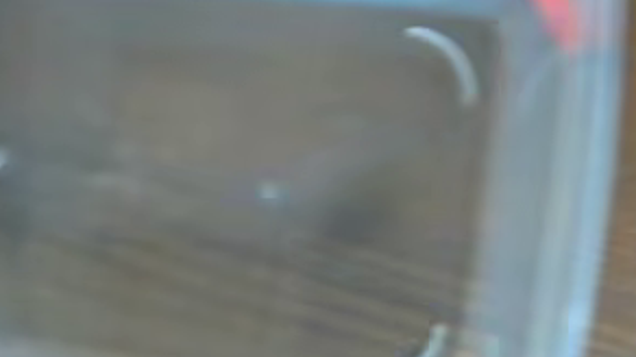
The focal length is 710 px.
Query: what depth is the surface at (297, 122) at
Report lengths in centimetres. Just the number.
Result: 29.5
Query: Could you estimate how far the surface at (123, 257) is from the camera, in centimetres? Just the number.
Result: 29.7
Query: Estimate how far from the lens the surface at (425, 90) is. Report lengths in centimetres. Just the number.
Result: 29.2
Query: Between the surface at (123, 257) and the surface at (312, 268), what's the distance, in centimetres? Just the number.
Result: 8.1
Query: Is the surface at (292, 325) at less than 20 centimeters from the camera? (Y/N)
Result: N
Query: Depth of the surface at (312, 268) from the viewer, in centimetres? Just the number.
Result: 29.2
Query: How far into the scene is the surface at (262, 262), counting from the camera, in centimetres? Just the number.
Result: 29.3
